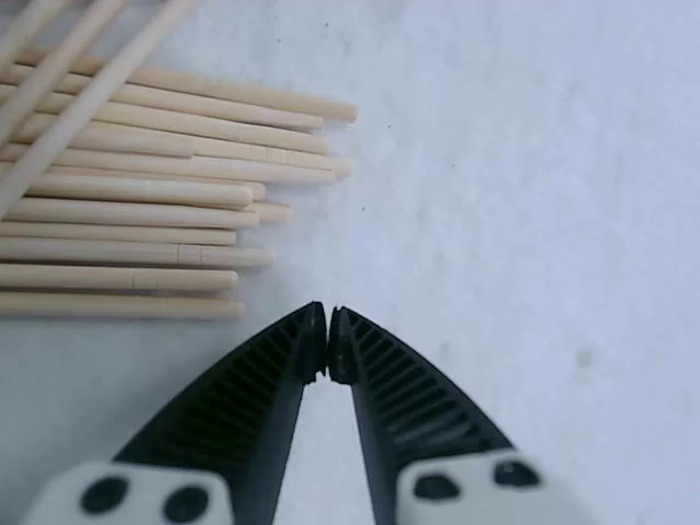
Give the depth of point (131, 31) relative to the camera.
About 14.3 centimetres.
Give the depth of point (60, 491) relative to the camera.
About 7.3 centimetres.
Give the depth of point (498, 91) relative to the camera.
About 17.7 centimetres.
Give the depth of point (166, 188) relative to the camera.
About 13.3 centimetres.
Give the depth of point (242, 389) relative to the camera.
About 10.1 centimetres.
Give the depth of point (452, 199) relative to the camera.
About 16.7 centimetres.
